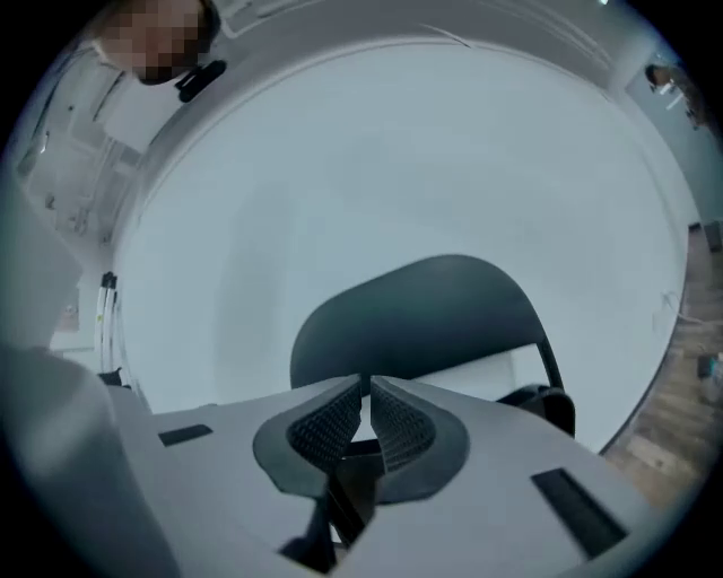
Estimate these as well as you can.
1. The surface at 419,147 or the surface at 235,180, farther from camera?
surface at 235,180
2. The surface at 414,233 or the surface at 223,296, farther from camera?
surface at 223,296
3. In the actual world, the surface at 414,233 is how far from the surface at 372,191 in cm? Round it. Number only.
13
